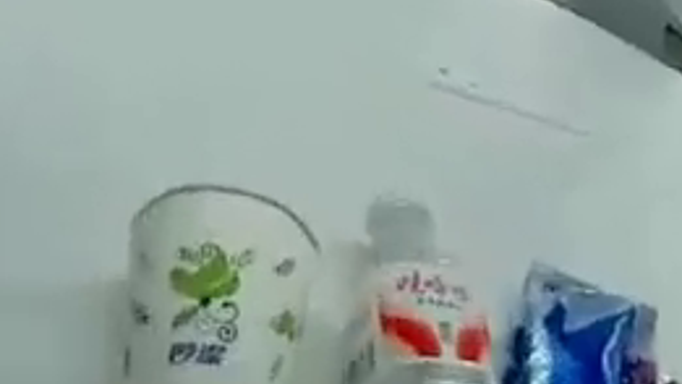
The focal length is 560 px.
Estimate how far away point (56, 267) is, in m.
0.228
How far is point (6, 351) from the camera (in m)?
0.191
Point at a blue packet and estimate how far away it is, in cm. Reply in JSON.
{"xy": [584, 338], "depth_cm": 25.3}
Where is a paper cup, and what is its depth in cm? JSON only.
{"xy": [223, 259], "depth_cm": 17.9}
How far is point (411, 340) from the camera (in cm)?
19.3
